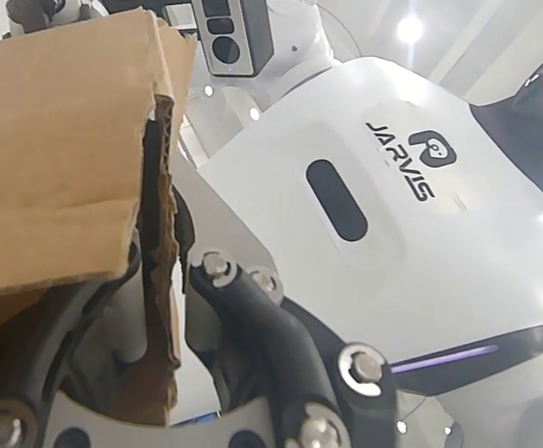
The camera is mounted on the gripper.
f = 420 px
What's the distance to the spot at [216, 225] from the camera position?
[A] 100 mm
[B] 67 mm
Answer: A
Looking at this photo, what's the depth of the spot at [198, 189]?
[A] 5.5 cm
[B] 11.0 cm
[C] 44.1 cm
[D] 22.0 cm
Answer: B
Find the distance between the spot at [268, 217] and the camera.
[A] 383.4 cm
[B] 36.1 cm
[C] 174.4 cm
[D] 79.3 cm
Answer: B
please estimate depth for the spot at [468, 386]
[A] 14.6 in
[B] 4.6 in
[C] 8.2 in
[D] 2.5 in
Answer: A
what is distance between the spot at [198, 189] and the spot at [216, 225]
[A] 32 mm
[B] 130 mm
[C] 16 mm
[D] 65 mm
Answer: C
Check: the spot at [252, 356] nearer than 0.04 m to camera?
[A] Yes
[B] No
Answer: B
